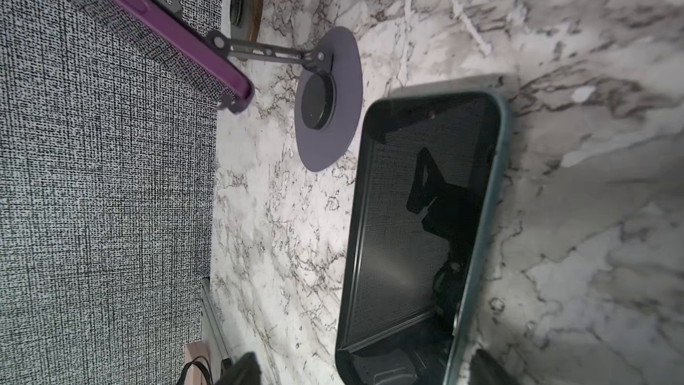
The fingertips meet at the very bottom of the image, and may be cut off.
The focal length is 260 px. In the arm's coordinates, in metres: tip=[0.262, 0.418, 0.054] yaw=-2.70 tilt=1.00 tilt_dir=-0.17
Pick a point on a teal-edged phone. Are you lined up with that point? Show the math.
Teal-edged phone: pixel (418, 237)
Where the gripper would land, going straight down: (410, 346)
Offset right in the image ≈ 0.006 m
Offset up in the image ≈ 0.044 m
Image right, in the arm's axes = (cos(yaw), sin(yaw)) = (cos(-2.70), sin(-2.70)) = (-0.904, -0.427)
Image up, in the arm's axes = (-sin(yaw), cos(yaw)) = (0.427, -0.904)
Move = offset right × image right + offset up × image up = 0.006 × (-0.904, -0.427) + 0.044 × (0.427, -0.904) = (0.013, -0.042) m
Goal = tip + move = (0.262, 0.418) + (0.013, -0.042) = (0.275, 0.376) m
Length of the move = √(0.013² + (-0.042)²) = 0.044 m
Lined up (within 0.02 m)? 0.044 ≥ 0.02, so no
